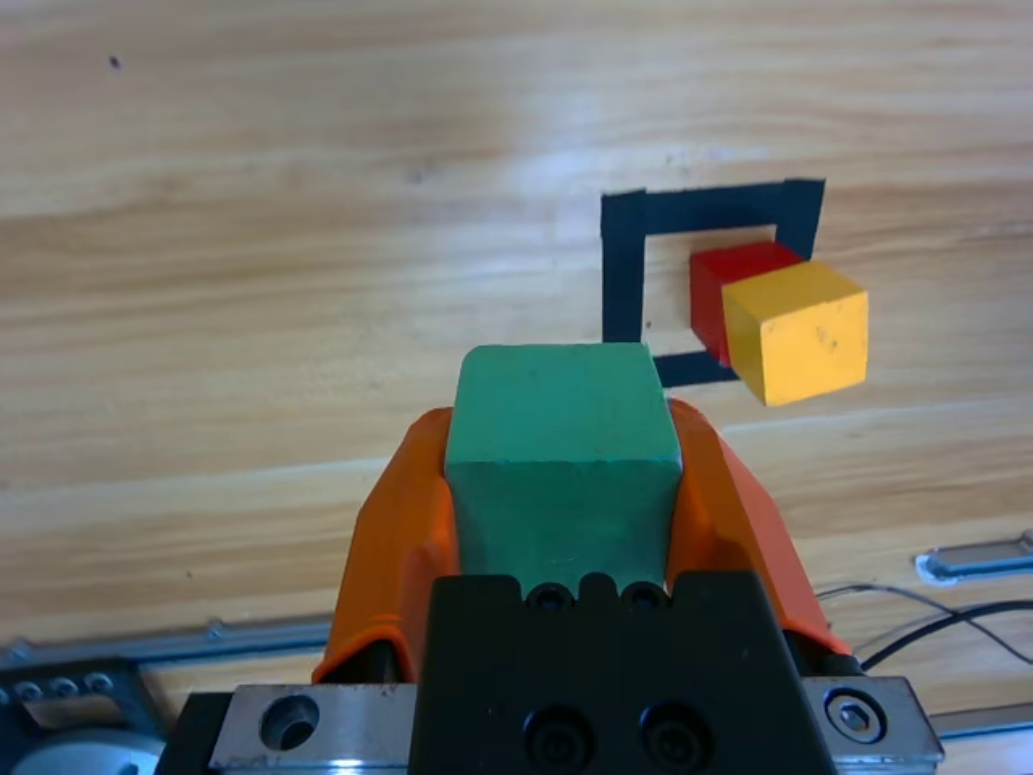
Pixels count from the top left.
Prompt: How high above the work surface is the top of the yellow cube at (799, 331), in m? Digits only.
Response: 0.080

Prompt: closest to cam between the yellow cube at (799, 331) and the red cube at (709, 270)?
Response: yellow cube

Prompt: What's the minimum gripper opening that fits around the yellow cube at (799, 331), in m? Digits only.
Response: 0.052

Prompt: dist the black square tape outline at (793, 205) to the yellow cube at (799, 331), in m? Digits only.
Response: 0.089

